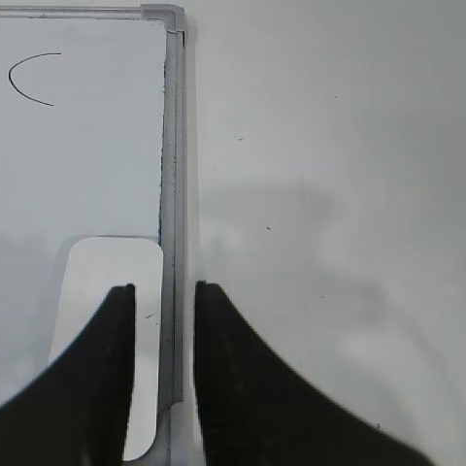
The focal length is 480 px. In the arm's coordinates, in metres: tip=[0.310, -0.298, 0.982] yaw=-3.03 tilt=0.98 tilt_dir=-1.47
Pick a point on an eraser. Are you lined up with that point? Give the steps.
Eraser: at (108, 267)
Spot straight below the gripper: (152, 418)
Offset right in the picture: about -0.028 m
Offset up in the picture: about 0.092 m
Picture right, in the arm's axes = (cos(yaw), sin(yaw)) = (cos(-3.03), sin(-3.03)) = (-0.994, -0.111)
Picture up, in the arm's axes = (-sin(yaw), cos(yaw)) = (0.111, -0.994)
Move = offset right * picture right + offset up * picture up = -0.028 * (-0.994, -0.111) + 0.092 * (0.111, -0.994) = (0.038, -0.088) m
Target = tip + move = (0.310, -0.298) + (0.038, -0.088) = (0.348, -0.386) m
Distance to move = sqrt(0.038^2 + (-0.088)^2) = 0.096 m
Lined up (within 0.02 m)? 0.096 >= 0.02, so no
